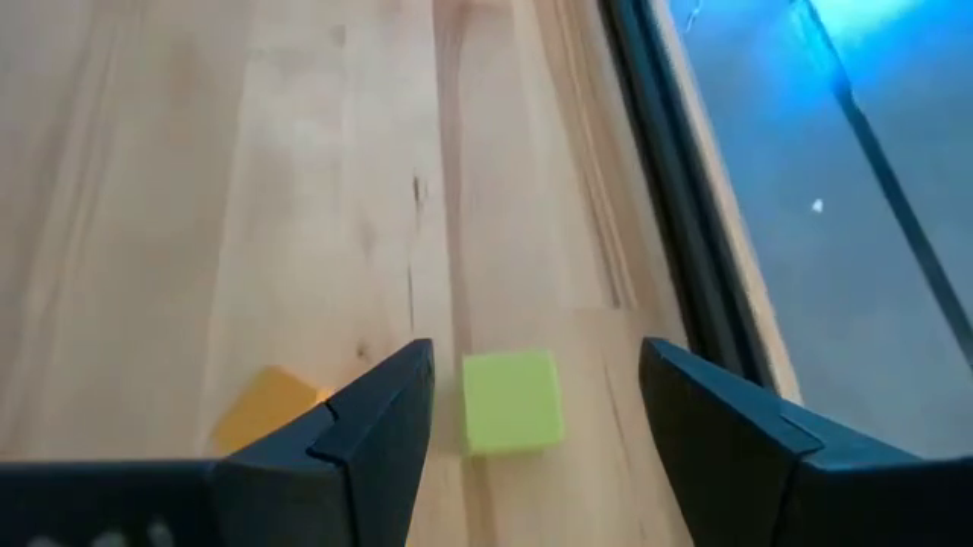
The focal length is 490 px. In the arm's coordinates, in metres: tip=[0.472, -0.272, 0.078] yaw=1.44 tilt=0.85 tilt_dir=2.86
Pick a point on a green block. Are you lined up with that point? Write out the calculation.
Green block: pixel (511, 392)
Spot straight below the gripper: (503, 408)
Error right in the picture ≈ 0.002 m
Error up in the picture ≈ 0.005 m
Picture right, in the arm's axes = (cos(yaw), sin(yaw)) = (cos(1.44), sin(1.44)) = (0.130, 0.991)
Picture up, in the arm's axes = (-sin(yaw), cos(yaw)) = (-0.991, 0.130)
Move = error right · picture right + error up · picture up = 0.002 · (0.130, 0.991) + 0.005 · (-0.991, 0.130) = (-0.005, 0.003) m
New position = tip + move = (0.472, -0.272) + (-0.005, 0.003) = (0.467, -0.269) m
Length of the move = √((-0.005)² + 0.003²) = 0.006 m
Lined up (within 0.02 m)? 0.006 < 0.02, so yes
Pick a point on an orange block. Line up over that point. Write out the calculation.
Orange block: pixel (278, 397)
Spot straight below the gripper: (503, 408)
Error right in the picture ≈ -0.070 m
Error up in the picture ≈ 0.004 m
Picture right, in the arm's axes = (cos(yaw), sin(yaw)) = (cos(1.44), sin(1.44)) = (0.130, 0.991)
Picture up, in the arm's axes = (-sin(yaw), cos(yaw)) = (-0.991, 0.130)
Move = error right · picture right + error up · picture up = -0.070 · (0.130, 0.991) + 0.004 · (-0.991, 0.130) = (-0.013, -0.069) m
New position = tip + move = (0.472, -0.272) + (-0.013, -0.069) = (0.459, -0.341) m
Length of the move = √((-0.013)² + (-0.069)²) = 0.070 m
Lined up already (within 0.02 m)? 0.070 ≥ 0.02, so no
